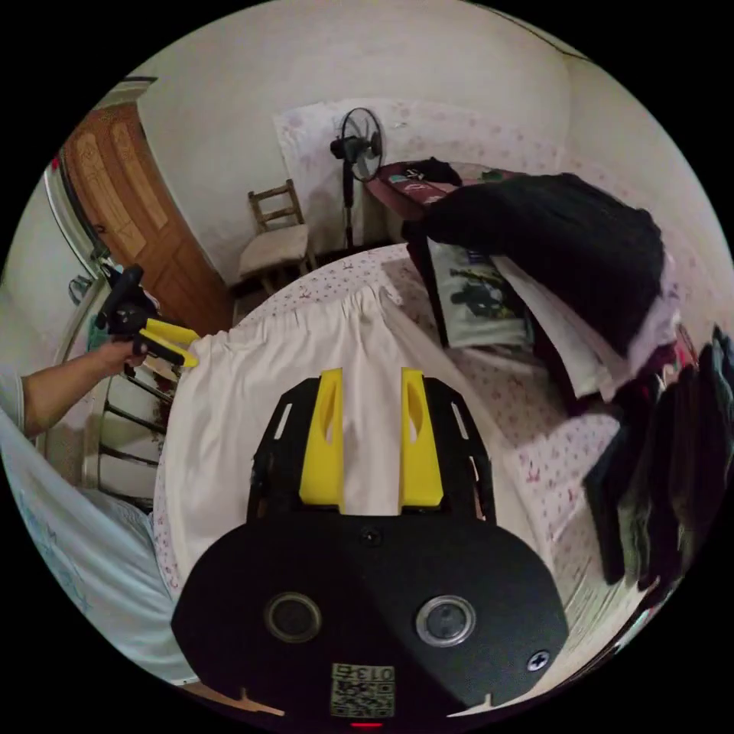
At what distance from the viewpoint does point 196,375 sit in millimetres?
354
